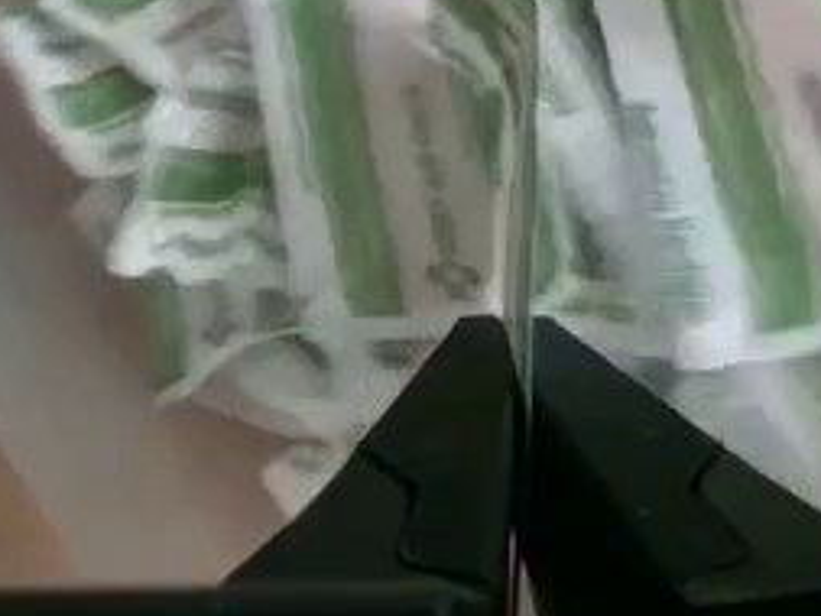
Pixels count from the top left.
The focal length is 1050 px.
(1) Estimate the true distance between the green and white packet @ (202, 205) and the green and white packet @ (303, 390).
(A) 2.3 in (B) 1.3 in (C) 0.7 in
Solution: B
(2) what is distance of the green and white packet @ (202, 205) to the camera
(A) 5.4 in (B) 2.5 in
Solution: A
